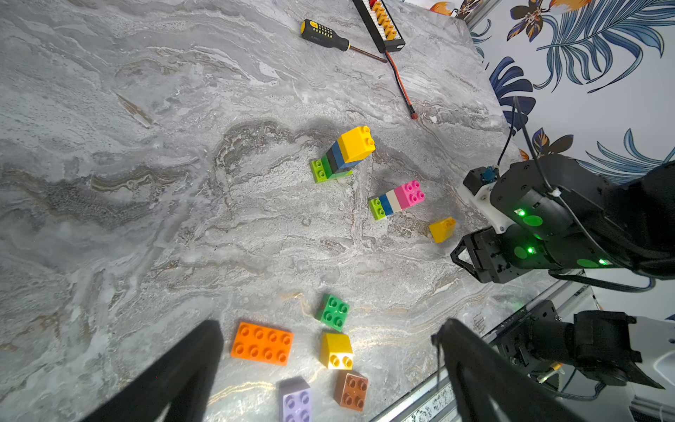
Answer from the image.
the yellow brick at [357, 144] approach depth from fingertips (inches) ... 8.9
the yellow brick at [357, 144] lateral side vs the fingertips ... right
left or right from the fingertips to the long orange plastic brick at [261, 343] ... left
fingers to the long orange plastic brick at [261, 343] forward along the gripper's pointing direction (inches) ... 4.1
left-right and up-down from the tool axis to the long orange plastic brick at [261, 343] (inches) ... left 3.1 / down 6.5
